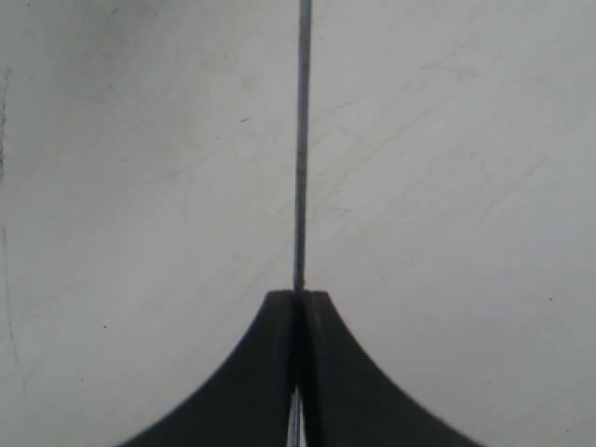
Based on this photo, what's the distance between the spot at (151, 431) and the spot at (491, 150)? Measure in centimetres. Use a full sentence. As the crow flies, the spot at (151, 431) to the spot at (491, 150) is 17.6 centimetres.
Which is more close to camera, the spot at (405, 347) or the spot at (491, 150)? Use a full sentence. From the camera's viewpoint, the closer of the spot at (405, 347) and the spot at (491, 150) is the spot at (491, 150).
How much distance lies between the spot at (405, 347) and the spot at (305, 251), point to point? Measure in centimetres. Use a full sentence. The segment joining the spot at (405, 347) and the spot at (305, 251) has a length of 6.7 centimetres.
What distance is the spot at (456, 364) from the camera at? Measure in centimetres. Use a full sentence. From where the picture was taken, the spot at (456, 364) is about 21.9 centimetres away.
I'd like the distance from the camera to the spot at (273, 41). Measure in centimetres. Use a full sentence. Seen from the camera, the spot at (273, 41) lies at a depth of 20.9 centimetres.
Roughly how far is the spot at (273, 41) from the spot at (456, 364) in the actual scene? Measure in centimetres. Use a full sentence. The spot at (273, 41) and the spot at (456, 364) sit about 17.3 centimetres from each other.
